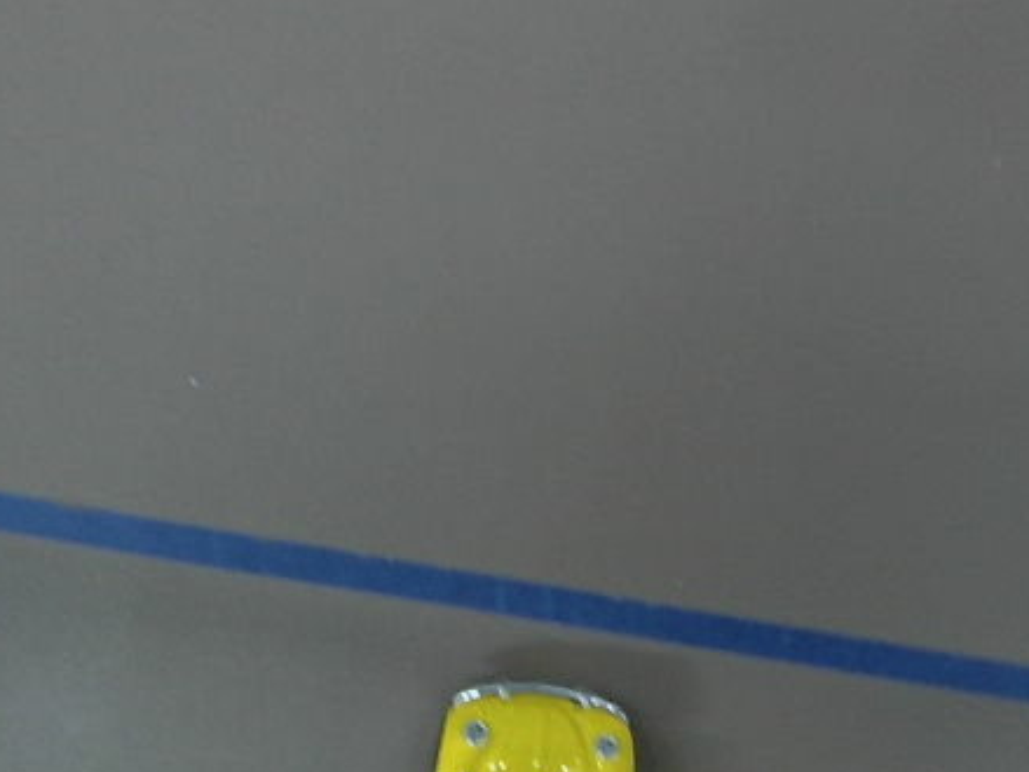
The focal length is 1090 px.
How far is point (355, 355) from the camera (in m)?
0.258
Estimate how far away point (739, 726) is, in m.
0.280
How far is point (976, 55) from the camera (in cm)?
24.8
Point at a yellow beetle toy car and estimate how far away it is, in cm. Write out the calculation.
Pixel: (535, 756)
Edges: (437, 761), (634, 761)
Apparent size = 634 − 437 = 197 px
Actual size ≈ 4.7 cm
Distance = focal length × actual size / apparent size = 1090 × 4.7 / 197 = 26.0 cm
